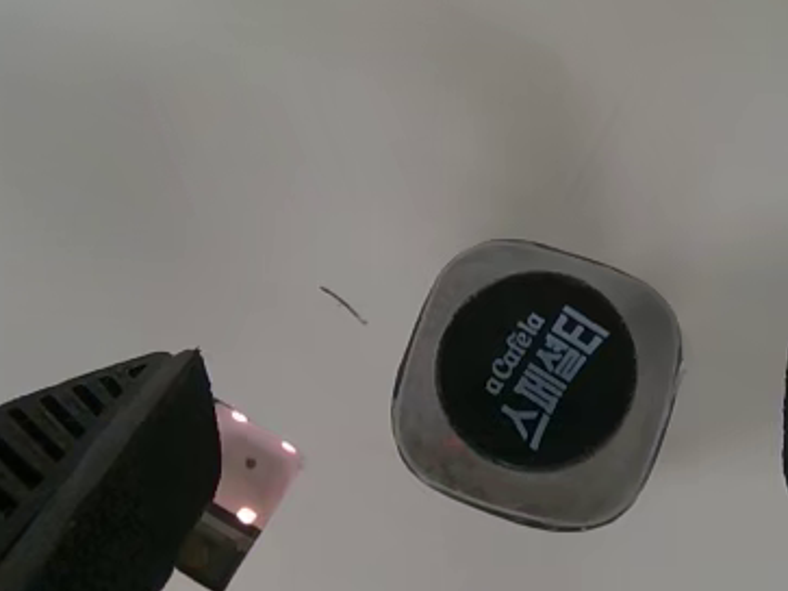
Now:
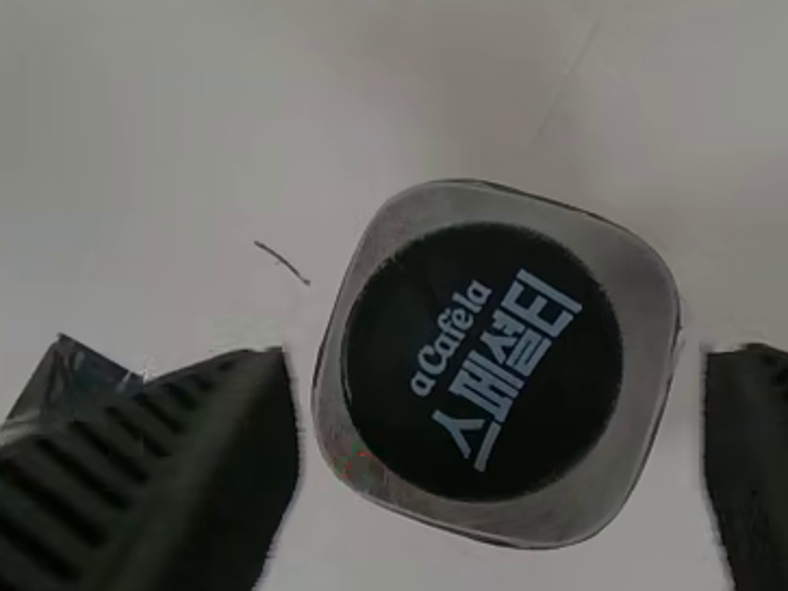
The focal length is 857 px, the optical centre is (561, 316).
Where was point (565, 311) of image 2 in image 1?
[597, 336]
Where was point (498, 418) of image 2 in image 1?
[547, 411]
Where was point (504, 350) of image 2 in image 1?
[553, 363]
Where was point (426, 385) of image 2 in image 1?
[497, 387]
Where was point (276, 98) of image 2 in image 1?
[345, 167]
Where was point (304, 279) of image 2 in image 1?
[362, 319]
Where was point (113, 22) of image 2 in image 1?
[210, 101]
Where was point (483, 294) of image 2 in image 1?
[538, 322]
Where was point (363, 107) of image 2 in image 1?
[418, 176]
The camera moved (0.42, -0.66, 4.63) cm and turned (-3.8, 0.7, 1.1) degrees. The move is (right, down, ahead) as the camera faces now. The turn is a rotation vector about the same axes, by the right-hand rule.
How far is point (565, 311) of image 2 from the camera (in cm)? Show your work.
Match in image 1: (597, 336)
Lens distortion: small
Corrected for the turn = (597, 336) rotated by (3.8, -0.7, -1.1) degrees = (586, 279)
Parallax in y = 279 - 311 = -32 px
Pixels from centre = 279 - 316 = -37 px
Depth = (focal length × move down - pixels from centre × move ahead) / parallax = (857 × (-0.66) - (-37) × 4.63) / (-32) = (-565.62 - (-171.31)) / (-32) = -394.31 / (-32) = 12.3 cm
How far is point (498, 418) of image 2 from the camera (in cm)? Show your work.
Match in image 1: (547, 411)
Lens distortion: small
Corrected for the turn = (547, 411) rotated by (3.8, -0.7, -1.1) degrees = (538, 354)
Parallax in y = 354 - 418 = -64 px
Pixels from centre = 354 - 316 = 38 px
Depth = (focal length × move down - pixels from centre × move ahead) / parallax = (857 × (-0.66) - 38 × 4.63) / (-64) = (-565.62 - 175.94) / (-64) = -741.56 / (-64) = 11.6 cm
